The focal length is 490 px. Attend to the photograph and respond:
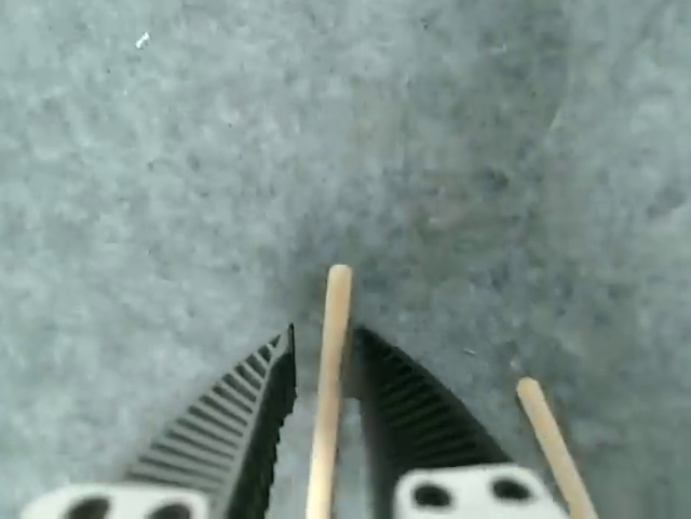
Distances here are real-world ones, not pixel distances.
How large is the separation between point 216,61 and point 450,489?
129mm

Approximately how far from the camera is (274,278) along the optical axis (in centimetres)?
15.2

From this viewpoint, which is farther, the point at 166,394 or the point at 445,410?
the point at 166,394

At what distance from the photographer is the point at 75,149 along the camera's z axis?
151 millimetres

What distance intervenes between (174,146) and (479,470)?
123mm

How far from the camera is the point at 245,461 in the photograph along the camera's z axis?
0.085m

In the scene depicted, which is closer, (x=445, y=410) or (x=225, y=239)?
(x=445, y=410)

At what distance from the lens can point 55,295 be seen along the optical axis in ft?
0.515

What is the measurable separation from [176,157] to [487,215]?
9.6 centimetres

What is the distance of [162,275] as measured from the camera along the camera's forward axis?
6.05 inches

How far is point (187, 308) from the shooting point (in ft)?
0.507

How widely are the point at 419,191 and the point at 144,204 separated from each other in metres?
0.085

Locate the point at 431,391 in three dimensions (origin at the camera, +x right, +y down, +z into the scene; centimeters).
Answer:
(1.9, 2.8, 10.3)

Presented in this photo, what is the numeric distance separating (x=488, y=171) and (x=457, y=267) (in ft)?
0.098

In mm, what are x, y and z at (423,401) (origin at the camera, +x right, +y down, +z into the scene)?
(17, 29, 101)

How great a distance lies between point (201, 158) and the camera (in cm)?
14.8

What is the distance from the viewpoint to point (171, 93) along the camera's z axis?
147 mm

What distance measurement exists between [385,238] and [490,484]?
84 mm

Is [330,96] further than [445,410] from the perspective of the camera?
Yes

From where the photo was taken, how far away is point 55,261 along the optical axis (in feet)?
0.511

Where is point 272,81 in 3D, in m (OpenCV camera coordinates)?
(-0.021, -0.053, 0.144)
